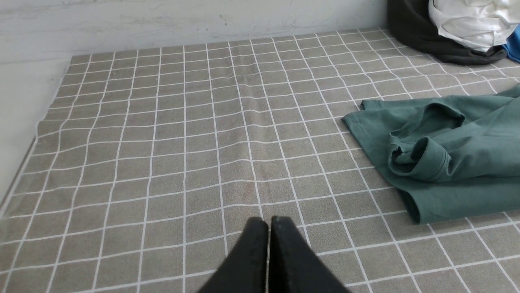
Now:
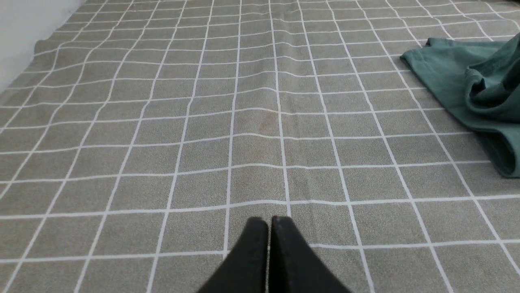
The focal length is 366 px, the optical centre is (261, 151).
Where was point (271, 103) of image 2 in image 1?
[248, 173]
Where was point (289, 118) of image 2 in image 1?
[263, 185]
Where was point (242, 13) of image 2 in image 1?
[211, 78]
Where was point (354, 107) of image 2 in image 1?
[310, 170]
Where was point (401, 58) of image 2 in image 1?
[342, 121]
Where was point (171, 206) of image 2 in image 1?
[186, 272]
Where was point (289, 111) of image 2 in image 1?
[262, 179]
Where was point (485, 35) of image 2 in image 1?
[405, 91]
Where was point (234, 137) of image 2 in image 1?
[225, 209]
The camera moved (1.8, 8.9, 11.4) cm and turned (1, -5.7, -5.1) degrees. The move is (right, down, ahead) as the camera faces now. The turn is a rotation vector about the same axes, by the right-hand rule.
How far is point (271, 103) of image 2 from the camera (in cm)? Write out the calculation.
Same point in image 1: (248, 173)
Lens distortion: small
Without the rotation = (248, 173) rotated by (-1, 5.7, 5.1) degrees = (282, 180)
Parallax in y = 180 - 103 = 77 px
Pixels from centre = 180 - 151 = 29 px
Depth = (focal length * move down - pixels from centre * move ahead) / parallax = (366 * 8.9 - 29 * 11.4) / 77 = (3257.4 - 330.6) / 77 = 2926.8 / 77 = 38.0 cm
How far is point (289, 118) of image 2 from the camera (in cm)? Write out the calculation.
Same point in image 1: (263, 185)
Lens distortion: small
Without the rotation = (263, 185) rotated by (-1, 5.7, 5.1) degrees = (296, 193)
Parallax in y = 193 - 118 = 75 px
Pixels from centre = 193 - 151 = 42 px
Depth = (focal length * move down - pixels from centre * move ahead) / parallax = (366 * 8.9 - 42 * 11.4) / 75 = (3257.4 - 478.8) / 75 = 2778.6 / 75 = 37.0 cm
